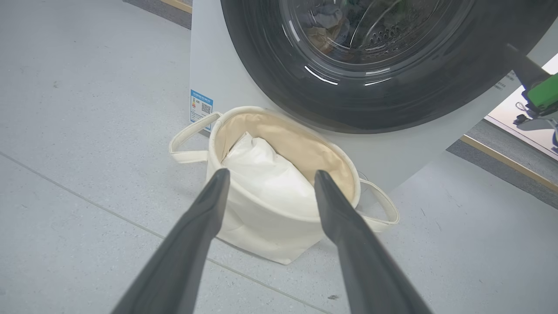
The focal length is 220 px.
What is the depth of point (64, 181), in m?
0.469
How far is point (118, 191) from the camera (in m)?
0.491
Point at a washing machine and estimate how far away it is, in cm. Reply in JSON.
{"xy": [384, 70], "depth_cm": 39.9}
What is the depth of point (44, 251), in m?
0.378
